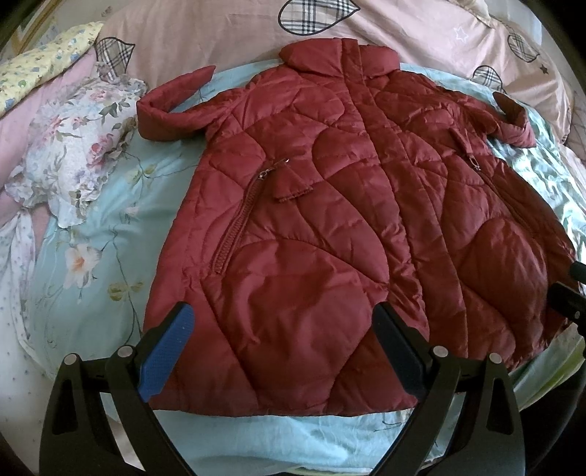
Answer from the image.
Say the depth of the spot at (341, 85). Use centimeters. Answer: 35.6 centimeters from the camera.
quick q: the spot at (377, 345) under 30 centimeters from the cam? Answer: Yes.
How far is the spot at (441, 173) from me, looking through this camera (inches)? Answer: It's roughly 9.2 inches from the lens.
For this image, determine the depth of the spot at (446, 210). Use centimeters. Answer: Close to 20.3 centimeters.
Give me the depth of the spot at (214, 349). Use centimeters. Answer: Approximately 15.5 centimeters.
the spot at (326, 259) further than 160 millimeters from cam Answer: Yes.
